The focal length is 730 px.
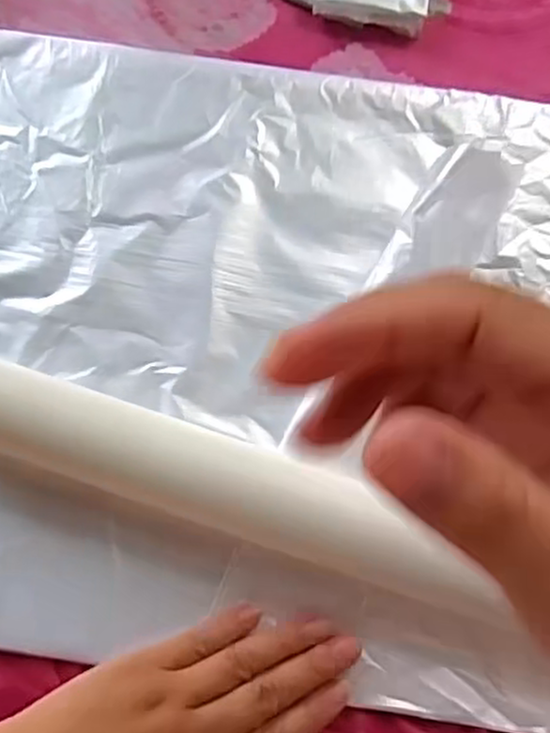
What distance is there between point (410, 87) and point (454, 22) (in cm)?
5.2

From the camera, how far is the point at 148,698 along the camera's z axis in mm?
283

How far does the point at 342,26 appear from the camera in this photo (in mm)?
407

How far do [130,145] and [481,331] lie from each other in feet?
0.916

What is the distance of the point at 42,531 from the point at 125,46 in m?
0.255

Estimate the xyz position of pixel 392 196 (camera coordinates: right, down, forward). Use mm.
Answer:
(57, -84, 374)

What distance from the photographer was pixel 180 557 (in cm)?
32.6

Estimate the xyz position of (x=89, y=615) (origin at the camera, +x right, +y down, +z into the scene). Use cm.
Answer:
(-8.4, 11.2, 31.6)

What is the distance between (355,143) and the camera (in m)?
0.382

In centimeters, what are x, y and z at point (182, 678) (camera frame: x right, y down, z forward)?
(-3.9, 12.9, 29.2)

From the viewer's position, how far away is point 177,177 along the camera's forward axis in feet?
1.214

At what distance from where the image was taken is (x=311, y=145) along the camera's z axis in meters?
0.380

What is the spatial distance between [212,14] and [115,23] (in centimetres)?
5.2

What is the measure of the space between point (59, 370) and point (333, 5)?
0.241 meters

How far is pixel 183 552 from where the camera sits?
0.327m

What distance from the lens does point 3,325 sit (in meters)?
0.347

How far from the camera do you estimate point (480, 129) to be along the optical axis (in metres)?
0.389
